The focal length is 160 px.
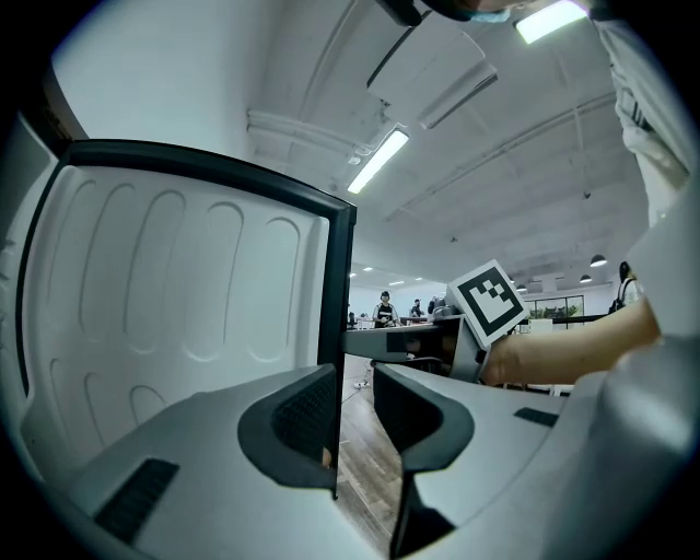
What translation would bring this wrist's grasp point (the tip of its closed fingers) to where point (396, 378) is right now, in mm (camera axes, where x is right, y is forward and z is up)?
(17, -23, -3)

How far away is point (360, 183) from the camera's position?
6.910 feet

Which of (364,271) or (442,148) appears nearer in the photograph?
(442,148)

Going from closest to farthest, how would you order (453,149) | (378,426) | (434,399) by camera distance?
(434,399) < (378,426) < (453,149)

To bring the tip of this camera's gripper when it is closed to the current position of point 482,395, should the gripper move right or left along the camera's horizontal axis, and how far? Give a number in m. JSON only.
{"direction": "right", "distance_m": 0.047}

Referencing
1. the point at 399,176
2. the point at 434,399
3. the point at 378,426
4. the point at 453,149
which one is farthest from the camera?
the point at 399,176

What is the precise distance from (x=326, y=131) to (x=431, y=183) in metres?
1.972

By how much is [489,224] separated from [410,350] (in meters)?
4.308

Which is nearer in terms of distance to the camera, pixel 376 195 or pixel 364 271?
pixel 376 195

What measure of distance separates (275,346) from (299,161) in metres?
2.592

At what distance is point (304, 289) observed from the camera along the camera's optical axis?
160 millimetres

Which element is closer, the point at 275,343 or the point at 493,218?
the point at 275,343

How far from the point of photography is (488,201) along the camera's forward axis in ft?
7.928

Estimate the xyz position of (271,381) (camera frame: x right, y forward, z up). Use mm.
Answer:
(-46, 80, -57)

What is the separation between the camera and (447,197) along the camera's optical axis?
8.597 feet

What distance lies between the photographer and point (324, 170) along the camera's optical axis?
208.7 cm

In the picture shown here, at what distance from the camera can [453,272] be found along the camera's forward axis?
4.399 metres

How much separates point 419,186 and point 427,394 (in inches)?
126.84

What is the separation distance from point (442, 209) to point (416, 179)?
3.109 ft

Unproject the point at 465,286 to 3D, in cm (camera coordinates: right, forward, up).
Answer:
(10.4, 13.5, -0.4)

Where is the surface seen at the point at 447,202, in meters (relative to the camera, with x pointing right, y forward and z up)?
(1.824, 2.747, 1.524)

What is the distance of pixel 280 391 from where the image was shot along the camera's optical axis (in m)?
0.070

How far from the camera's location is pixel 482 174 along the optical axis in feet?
6.365

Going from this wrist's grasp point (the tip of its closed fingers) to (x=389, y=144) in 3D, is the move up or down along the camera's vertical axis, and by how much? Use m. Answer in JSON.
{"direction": "up", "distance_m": 1.520}

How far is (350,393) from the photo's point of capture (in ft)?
6.562

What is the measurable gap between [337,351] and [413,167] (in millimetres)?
2901

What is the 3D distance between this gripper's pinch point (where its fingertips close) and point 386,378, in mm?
22
